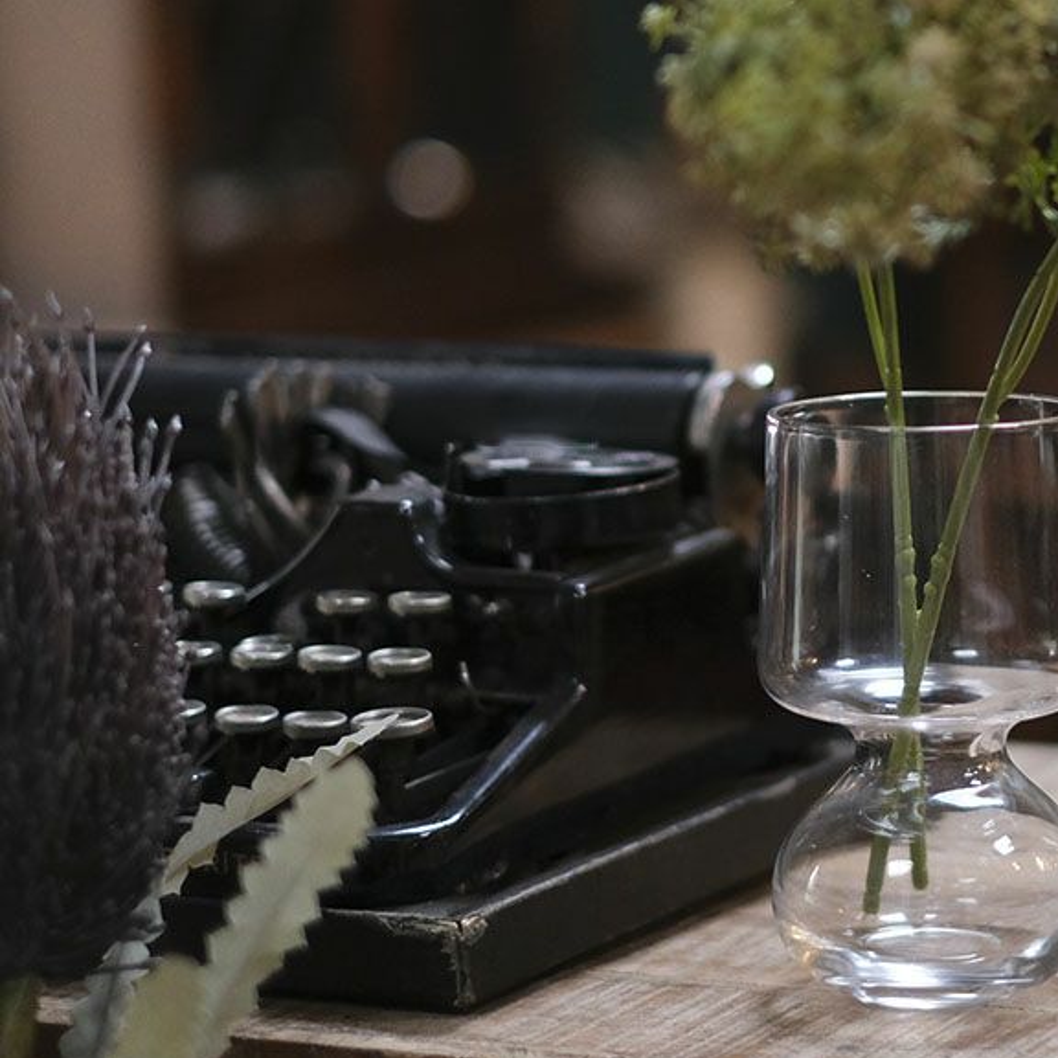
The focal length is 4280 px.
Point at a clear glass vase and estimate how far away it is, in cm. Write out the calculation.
Position in the image: (932, 686)
Endpoints: (924, 395), (937, 1001)
Size in the image = √((937 − 924)² + (1001 − 395)²) = 606 px
Real size ≈ 14.7 cm
Depth = focal length × real size ÷ size in the image = 4280 × 14.7 ÷ 606 = 103.8 cm
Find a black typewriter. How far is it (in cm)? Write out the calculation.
Position in the image: (480, 643)
Endpoints: (291, 346), (660, 922)
Size in the image = √((660 − 291)² + (922 − 346)²) = 684 px
Real size ≈ 18.1 cm
Depth = focal length × real size ÷ size in the image = 4280 × 18.1 ÷ 684 = 113.3 cm
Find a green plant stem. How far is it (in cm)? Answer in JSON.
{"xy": [950, 533], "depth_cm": 102.2}
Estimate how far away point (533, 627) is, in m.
1.118
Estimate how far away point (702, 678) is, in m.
1.163
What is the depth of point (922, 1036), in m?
1.013
